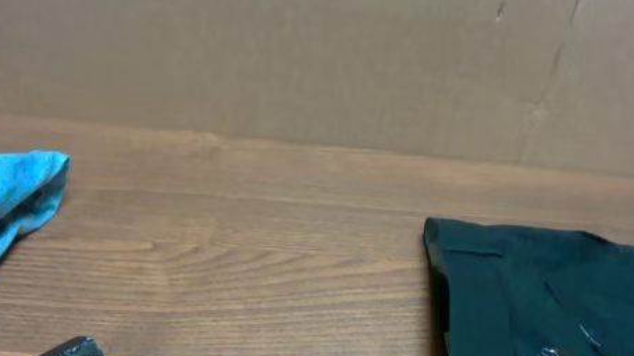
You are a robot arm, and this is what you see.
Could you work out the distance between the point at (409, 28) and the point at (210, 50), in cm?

roughly 24.7 centimetres

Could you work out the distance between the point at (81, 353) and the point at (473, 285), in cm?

roughly 29.9 centimetres

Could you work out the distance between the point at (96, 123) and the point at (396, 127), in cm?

roughly 39.7 centimetres

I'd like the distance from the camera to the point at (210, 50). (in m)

roughly 0.565 metres

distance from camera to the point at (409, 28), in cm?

roughly 57.1 centimetres

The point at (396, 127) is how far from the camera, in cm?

roughly 62.8 centimetres

